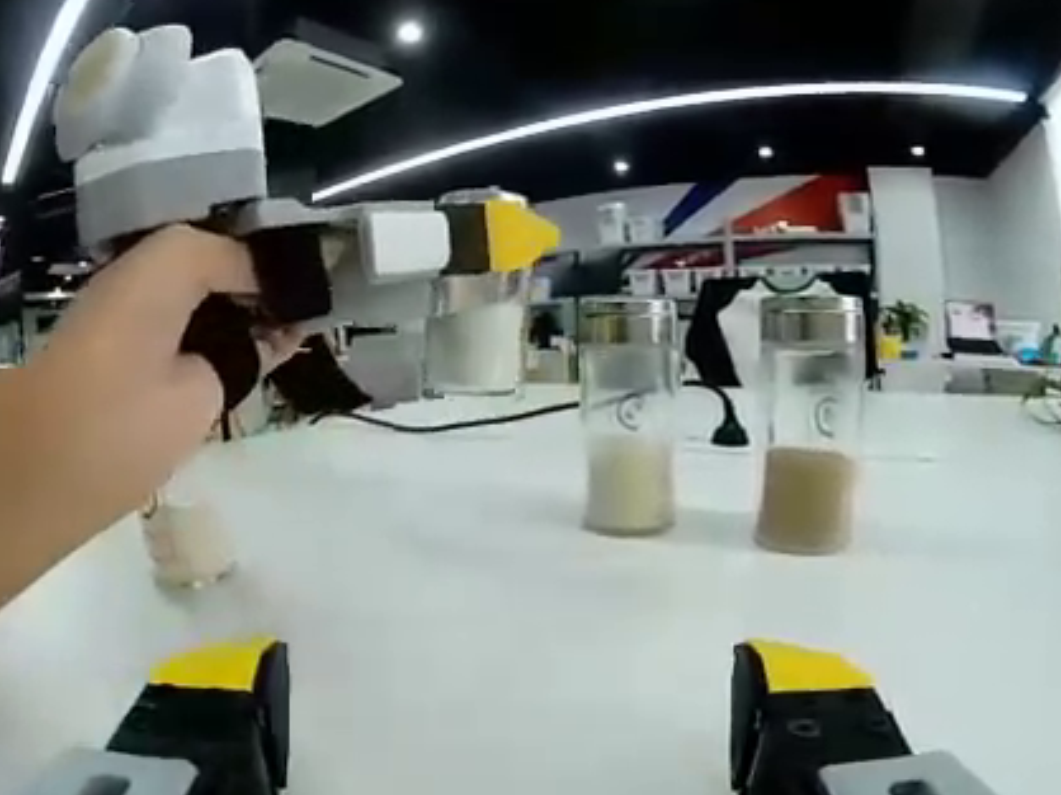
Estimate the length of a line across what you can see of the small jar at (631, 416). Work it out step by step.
Real span ≈ 4.7 cm
Edge pixels: (582, 416), (673, 416)
Span in pixels = 673 - 582 = 91 px
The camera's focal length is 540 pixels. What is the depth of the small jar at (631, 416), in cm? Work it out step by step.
Distance = focal length · real span / span in pixels = 540 · 4.7 / 91 = 27.9 cm
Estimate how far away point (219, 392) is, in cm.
14.8
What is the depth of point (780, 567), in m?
0.213
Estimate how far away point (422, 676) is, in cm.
15.5
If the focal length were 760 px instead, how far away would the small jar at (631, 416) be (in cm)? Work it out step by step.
Distance = focal length · real span / span in pixels = 760 · 4.7 / 91 = 39.3 cm
